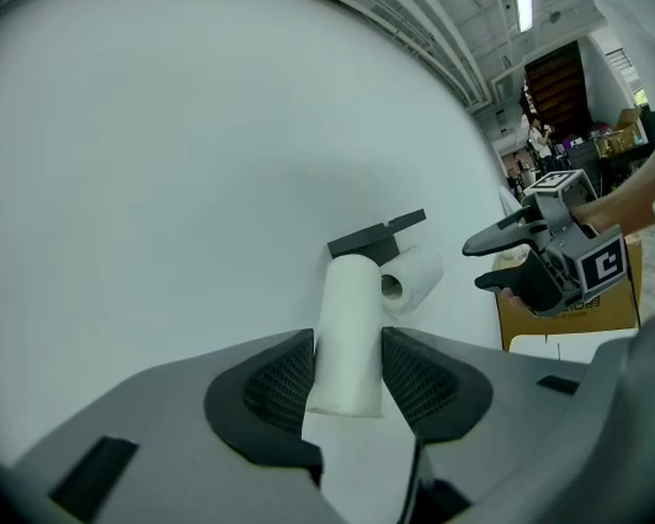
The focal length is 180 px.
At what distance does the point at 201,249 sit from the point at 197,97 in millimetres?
262

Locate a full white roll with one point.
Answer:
[410, 279]

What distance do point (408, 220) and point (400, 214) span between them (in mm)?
164

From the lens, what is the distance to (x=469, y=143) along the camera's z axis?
1.250 meters

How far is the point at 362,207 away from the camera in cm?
35.8

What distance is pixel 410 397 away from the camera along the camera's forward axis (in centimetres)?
7.4

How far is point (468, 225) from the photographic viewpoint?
0.703 m

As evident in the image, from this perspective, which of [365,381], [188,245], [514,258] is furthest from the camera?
[514,258]

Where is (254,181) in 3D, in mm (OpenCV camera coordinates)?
(-112, -118, 255)

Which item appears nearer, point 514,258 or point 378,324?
point 378,324

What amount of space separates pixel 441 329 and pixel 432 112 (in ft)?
3.894

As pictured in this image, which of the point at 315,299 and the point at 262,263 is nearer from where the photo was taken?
the point at 262,263

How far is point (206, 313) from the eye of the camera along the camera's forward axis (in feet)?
0.687

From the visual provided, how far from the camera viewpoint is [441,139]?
29.18 inches

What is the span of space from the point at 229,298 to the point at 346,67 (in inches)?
29.46

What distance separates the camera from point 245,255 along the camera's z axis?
0.242 metres

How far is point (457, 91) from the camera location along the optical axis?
1.787 meters

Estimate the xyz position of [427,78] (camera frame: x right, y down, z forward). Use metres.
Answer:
(0.896, -1.690, 1.067)
